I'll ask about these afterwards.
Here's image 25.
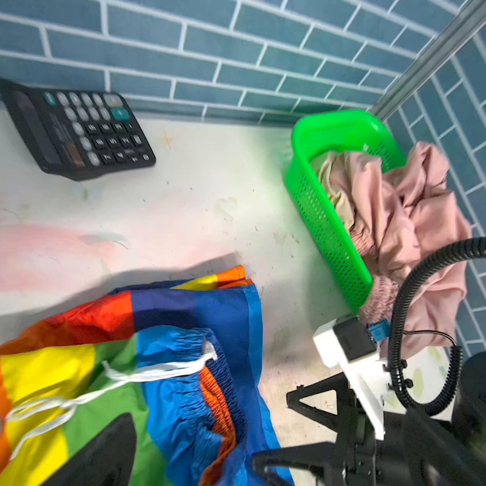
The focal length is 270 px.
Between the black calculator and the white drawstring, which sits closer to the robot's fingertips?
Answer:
white drawstring
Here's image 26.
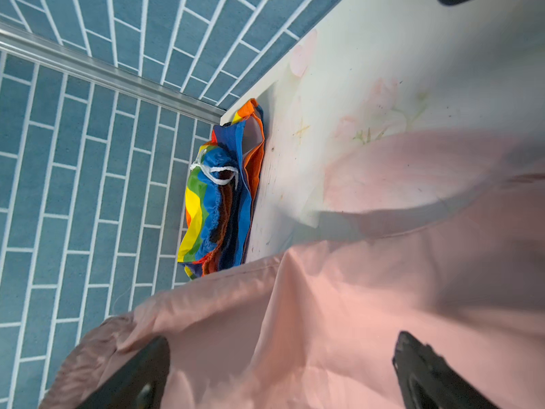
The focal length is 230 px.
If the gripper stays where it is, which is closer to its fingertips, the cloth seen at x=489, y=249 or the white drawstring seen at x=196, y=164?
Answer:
cloth
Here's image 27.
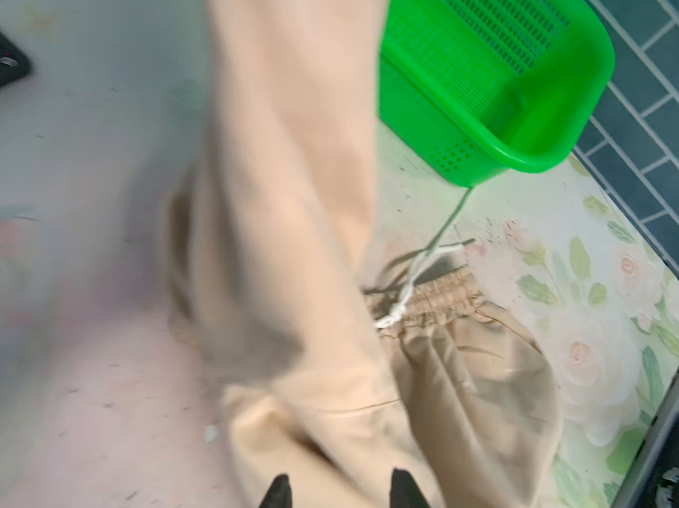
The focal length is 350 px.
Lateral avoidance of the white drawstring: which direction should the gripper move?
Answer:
left
